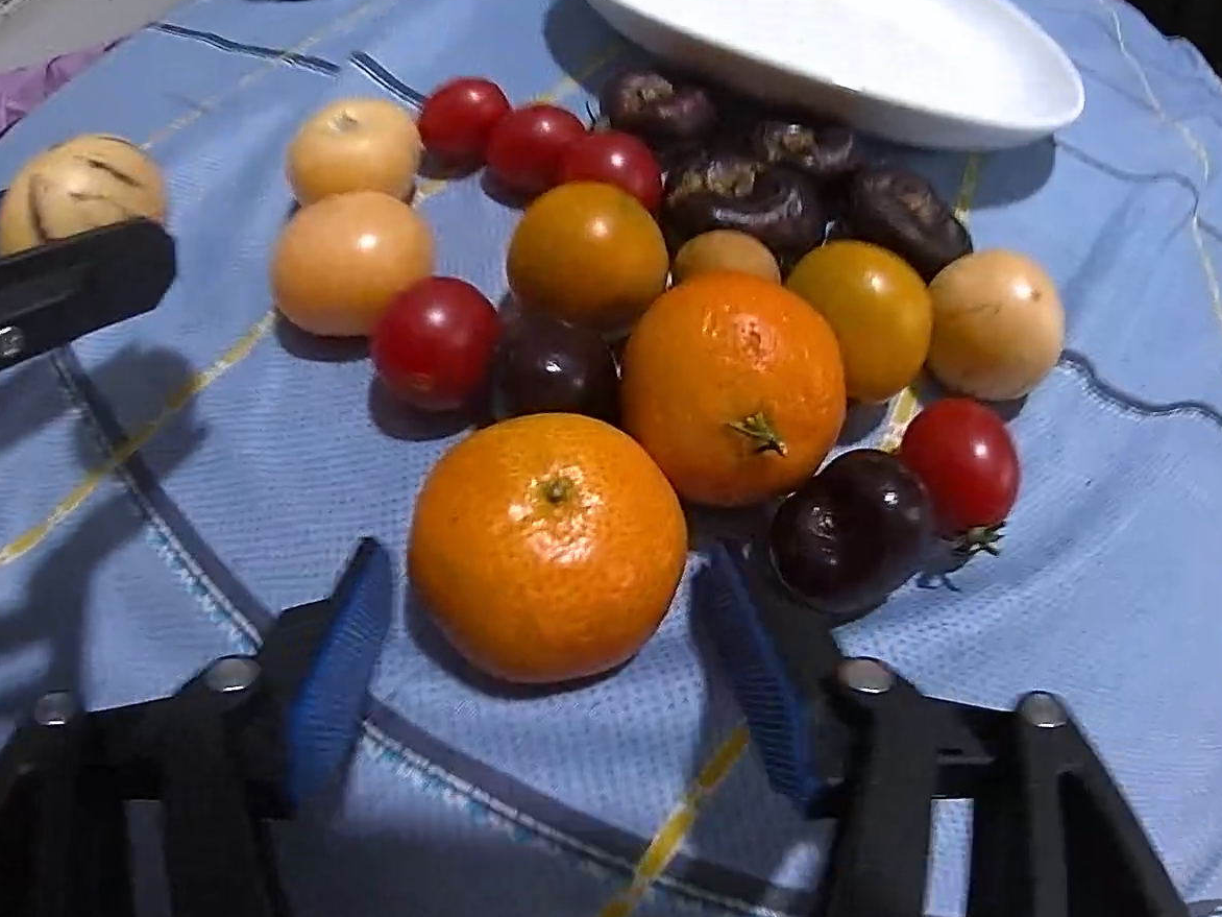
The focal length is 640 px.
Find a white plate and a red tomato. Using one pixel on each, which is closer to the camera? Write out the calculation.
White plate: at (783, 7), depth: about 27.1 cm
Red tomato: at (435, 337), depth: about 13.2 cm
Depths: 13.2 < 27.1
Closer: red tomato
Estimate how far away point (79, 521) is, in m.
0.130
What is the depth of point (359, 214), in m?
0.152
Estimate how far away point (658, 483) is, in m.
0.104
